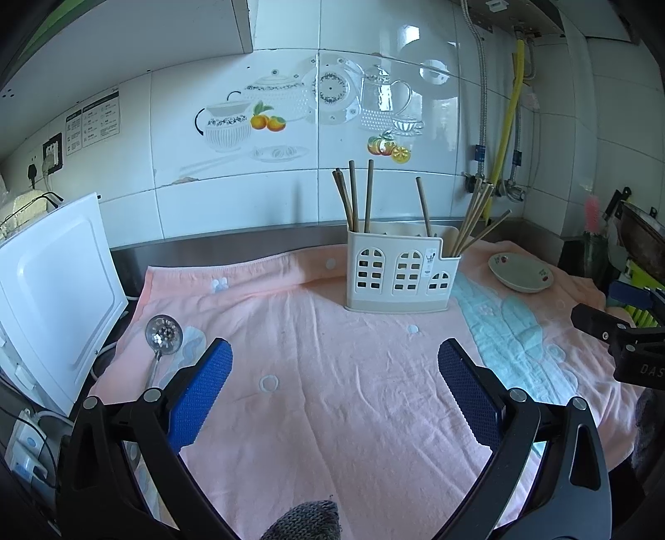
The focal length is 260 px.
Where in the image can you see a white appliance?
(54, 308)

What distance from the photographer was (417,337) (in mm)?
376

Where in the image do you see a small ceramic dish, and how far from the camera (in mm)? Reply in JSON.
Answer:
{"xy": [520, 274], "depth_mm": 529}

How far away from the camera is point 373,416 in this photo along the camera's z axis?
25.5 cm

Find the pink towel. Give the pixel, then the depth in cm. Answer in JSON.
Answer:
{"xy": [333, 416], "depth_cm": 25.6}

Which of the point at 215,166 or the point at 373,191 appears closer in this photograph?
the point at 215,166

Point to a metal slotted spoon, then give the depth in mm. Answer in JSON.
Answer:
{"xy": [163, 337], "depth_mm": 315}

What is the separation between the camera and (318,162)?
1.503ft

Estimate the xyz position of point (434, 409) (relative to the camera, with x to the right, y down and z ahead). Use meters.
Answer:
(0.120, 0.169, 0.258)

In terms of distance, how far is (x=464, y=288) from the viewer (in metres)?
0.507

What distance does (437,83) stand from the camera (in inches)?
16.65

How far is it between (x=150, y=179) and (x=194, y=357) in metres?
0.346

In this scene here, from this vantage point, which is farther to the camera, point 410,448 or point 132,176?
point 132,176

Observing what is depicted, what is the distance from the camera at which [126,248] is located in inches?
16.07

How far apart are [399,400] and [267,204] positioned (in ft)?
1.325

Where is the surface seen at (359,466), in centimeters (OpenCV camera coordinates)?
(2.4, 19.8, 19.9)

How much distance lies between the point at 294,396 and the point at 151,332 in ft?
0.790

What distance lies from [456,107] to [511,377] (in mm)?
561

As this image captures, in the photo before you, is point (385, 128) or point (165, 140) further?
point (385, 128)

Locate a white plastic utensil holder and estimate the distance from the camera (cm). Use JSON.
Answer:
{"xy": [401, 276], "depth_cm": 40.2}

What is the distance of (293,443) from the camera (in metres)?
0.222

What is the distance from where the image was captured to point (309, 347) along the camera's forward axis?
357mm
